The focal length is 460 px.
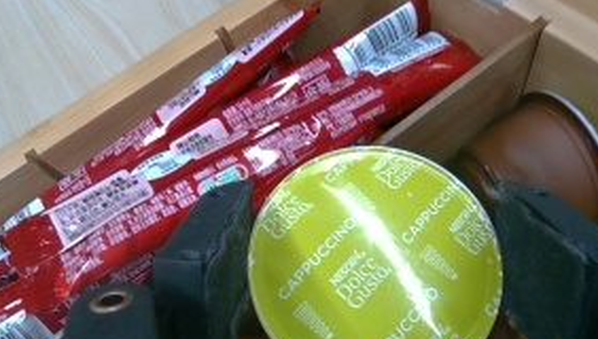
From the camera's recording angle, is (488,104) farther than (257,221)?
Yes

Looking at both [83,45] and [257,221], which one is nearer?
[257,221]

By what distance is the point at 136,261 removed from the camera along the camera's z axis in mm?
115

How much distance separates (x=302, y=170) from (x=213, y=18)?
9.2cm

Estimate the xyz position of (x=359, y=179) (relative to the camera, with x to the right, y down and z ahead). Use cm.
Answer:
(1.1, 0.2, 8.6)

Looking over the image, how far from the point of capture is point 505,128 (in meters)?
0.137

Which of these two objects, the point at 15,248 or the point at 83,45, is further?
the point at 83,45

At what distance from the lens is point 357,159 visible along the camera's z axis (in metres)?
0.087

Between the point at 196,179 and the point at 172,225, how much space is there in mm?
13

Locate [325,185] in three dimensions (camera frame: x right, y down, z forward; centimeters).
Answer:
(0.5, 0.3, 8.6)

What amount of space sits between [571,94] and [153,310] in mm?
125

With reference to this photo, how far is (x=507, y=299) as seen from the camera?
0.283ft

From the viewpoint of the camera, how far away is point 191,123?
0.142 meters

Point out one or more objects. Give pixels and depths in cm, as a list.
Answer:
- brown capsule (539, 155): 12.5 cm
- coffee capsule (374, 270): 8.1 cm

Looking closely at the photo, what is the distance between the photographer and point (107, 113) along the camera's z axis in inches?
5.80

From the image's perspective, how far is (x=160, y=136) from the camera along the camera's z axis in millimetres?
140

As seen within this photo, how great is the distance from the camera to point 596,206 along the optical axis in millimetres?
118

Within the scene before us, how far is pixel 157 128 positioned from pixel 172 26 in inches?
6.28
